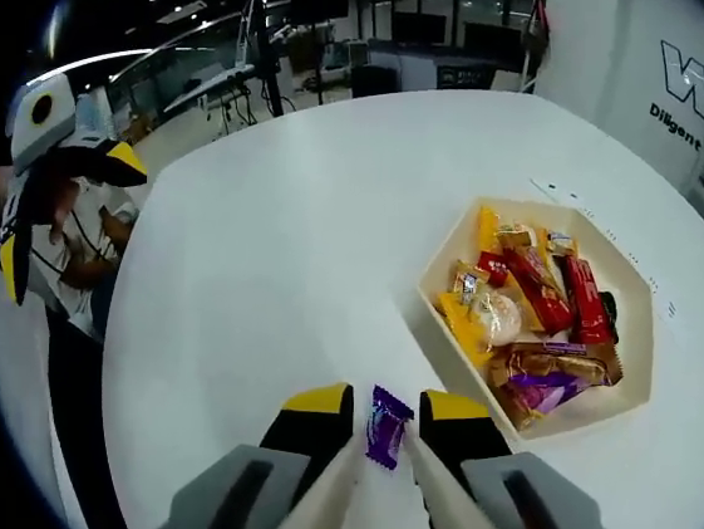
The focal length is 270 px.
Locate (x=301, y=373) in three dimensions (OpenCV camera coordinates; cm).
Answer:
(-3.5, 7.2, 16.5)

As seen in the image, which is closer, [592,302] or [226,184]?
[592,302]

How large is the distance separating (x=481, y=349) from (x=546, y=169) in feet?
1.07

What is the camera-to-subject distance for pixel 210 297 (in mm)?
216

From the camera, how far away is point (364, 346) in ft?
0.57

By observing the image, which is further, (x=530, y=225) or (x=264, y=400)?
(x=530, y=225)

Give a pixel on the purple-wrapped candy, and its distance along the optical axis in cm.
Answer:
(385, 424), 11.5 cm

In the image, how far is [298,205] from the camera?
28.3 centimetres

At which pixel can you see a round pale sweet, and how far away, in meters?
[501, 318], 0.139 meters

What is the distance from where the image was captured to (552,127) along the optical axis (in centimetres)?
41.6

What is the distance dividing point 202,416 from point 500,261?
0.25 meters

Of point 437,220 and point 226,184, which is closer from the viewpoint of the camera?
point 437,220

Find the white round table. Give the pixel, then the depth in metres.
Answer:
[256, 245], 0.250 metres

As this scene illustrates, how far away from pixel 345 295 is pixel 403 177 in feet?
0.56

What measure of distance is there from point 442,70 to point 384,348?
218.2 centimetres

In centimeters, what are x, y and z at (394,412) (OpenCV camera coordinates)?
(2.0, 7.5, 11.7)

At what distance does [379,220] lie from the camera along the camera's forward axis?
0.25m

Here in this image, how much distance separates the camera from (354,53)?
3.44m

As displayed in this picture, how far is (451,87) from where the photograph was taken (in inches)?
66.02

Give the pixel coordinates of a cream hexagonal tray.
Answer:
[631,395]

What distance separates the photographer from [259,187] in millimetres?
321
